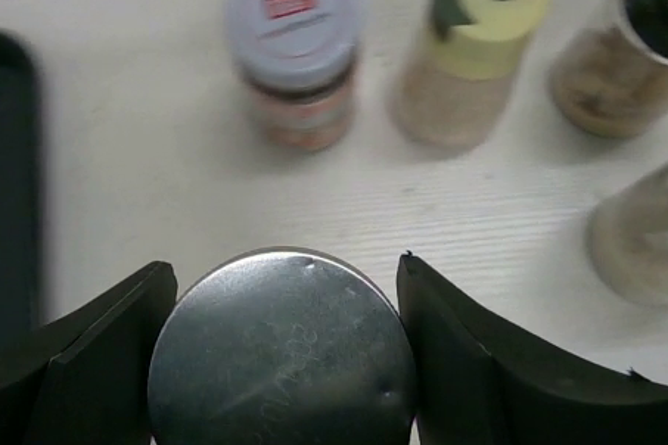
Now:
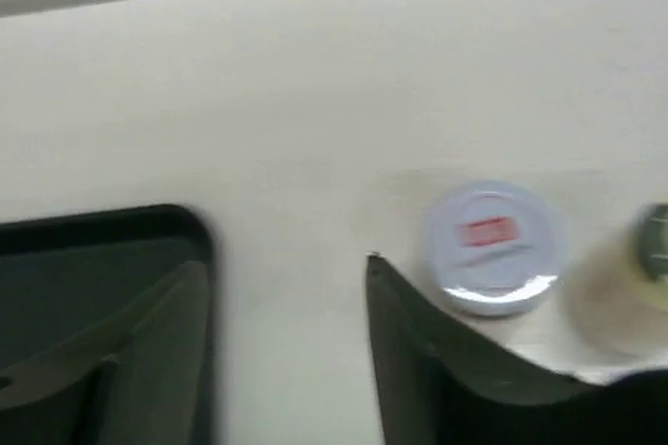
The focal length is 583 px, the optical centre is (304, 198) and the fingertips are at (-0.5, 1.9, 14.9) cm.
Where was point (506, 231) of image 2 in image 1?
[307, 0]
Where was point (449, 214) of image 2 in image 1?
out of view
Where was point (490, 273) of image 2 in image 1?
[290, 43]
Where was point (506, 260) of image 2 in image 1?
[306, 29]
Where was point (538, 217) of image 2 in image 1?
out of view
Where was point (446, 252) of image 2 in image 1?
[247, 26]
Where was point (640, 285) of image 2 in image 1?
[438, 52]
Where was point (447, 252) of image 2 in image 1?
[248, 26]
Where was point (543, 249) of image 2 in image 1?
[341, 15]
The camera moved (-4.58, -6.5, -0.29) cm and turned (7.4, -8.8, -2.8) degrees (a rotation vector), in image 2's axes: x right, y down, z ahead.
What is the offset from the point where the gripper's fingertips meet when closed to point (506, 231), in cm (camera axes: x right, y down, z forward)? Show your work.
Match in image 1: (307, 0)
Lens distortion: small
With the camera's turn undone = (307, 0) rotated by (-7.4, 8.8, 2.8) degrees = (403, 81)
Parallax in y = 81 − 231 = -150 px
Pixels from centre = 81 − 198 = -117 px
Depth = (focal length × move down − pixels from centre × move ahead) / parallax = (583 × (-6.5) − (-117) × (-0.29)) / (-150) = (-3789.5 − 33.93) / (-150) = -3823.43 / (-150) = 25.5 cm
Right of the camera = (x − centre x) × depth / focal length = (506 − 304) × 25.5 / 583 = 8.8 cm
Down from the camera = (y − centre y) × depth / focal length = (231 − 198) × 25.5 / 583 = 1.4 cm
Offset = (right, down, depth) − fingertips = (8.8, 1.4, 25.5) − (-0.5, 1.9, 14.9) = (9.3, -0.5, 10.6) cm
Is that point where the fingertips would close? no
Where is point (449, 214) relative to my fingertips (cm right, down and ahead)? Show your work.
Match in image 1: out of view, so can't triangulate
Depth by eye ≈ 26.4 cm
Right of the camera = (x − centre x) × depth / focal length = (449 − 304) × 26.4 / 583 = 6.6 cm
Down from the camera = (y − centre y) × depth / focal length = (214 − 198) × 26.4 / 583 = 0.7 cm
Offset = (right, down, depth) − fingertips = (6.6, 0.7, 26.4) − (-0.5, 1.9, 14.9) = (7.1, -1.2, 11.5) cm
Is that point where the fingertips would close? no
